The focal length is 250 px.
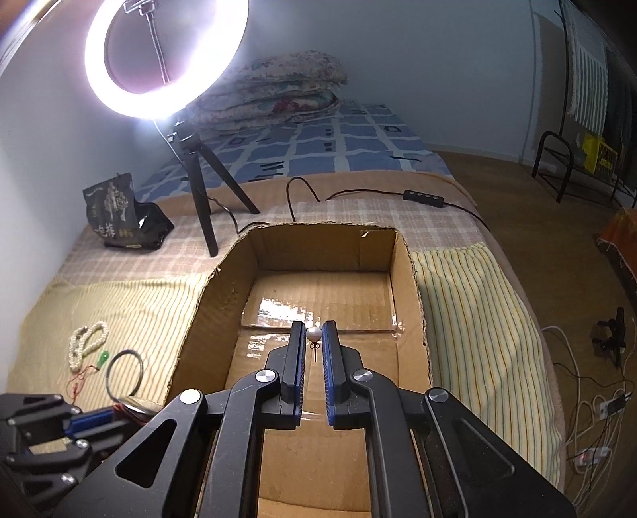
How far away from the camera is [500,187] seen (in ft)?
3.38

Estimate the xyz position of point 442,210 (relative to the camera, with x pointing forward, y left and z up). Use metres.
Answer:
(0.349, -0.207, 0.087)

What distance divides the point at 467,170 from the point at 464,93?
0.54 m

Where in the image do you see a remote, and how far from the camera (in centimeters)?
[421,195], 37.0 centimeters

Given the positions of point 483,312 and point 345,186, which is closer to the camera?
point 483,312

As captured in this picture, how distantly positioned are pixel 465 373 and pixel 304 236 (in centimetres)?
21.2

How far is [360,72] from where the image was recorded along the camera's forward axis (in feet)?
3.57

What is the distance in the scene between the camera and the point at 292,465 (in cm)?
14.2

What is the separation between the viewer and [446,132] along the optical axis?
4.210 feet

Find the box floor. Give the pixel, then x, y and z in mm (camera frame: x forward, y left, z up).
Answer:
[325,296], at (255, -13, -33)

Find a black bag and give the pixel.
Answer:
[119, 210]

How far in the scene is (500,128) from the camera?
114.1 centimetres

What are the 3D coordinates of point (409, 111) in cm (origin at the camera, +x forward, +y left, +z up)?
(123.3, -59.8, 95.9)

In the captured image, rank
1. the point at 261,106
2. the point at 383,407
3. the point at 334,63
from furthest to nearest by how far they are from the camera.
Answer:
1. the point at 261,106
2. the point at 334,63
3. the point at 383,407

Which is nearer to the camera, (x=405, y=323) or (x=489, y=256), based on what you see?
(x=405, y=323)

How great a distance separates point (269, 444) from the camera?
15.6 cm

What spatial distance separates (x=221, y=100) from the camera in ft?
2.74

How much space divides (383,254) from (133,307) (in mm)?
345

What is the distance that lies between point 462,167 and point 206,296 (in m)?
1.53

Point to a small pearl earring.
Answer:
[314,334]

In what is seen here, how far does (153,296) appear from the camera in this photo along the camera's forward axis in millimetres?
292

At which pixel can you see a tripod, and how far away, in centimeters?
[198, 191], 31.5 centimeters
